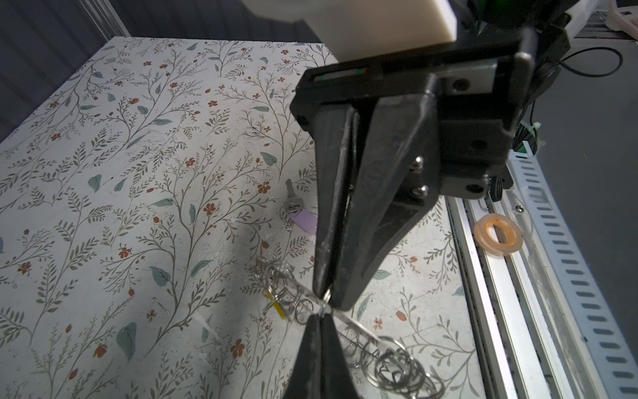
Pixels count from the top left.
(1) Suppose something hits the tan tape roll on the side opposite the pale lilac tag at (302, 218). Does the tan tape roll move left or right in the image?
Solution: left
(2) When the tan tape roll is pulled away from the pale lilac tag at (302, 218), which side of the tan tape roll goes last, left or right?
Solution: left
